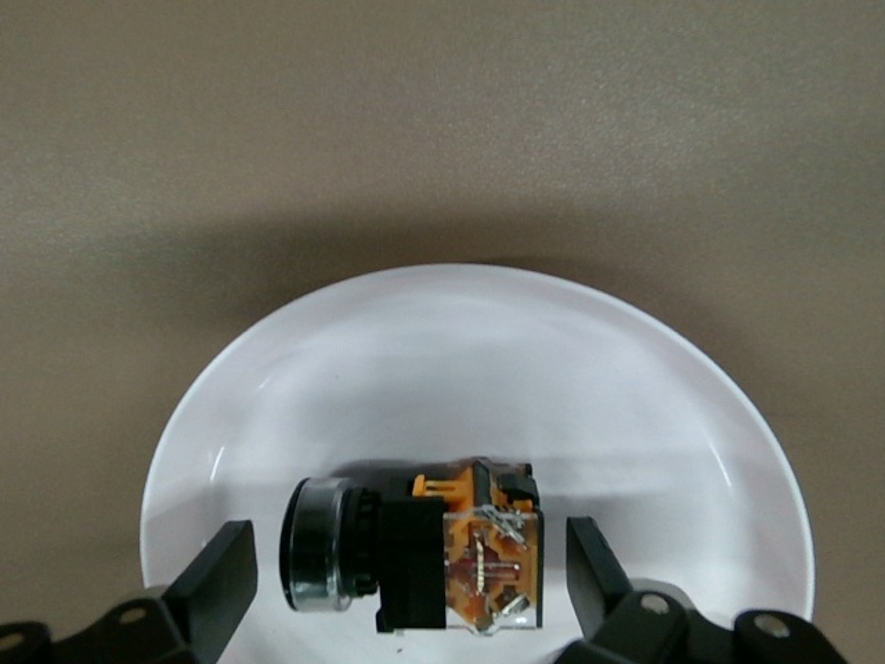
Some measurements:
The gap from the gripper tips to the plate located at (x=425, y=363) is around 5.4 cm.
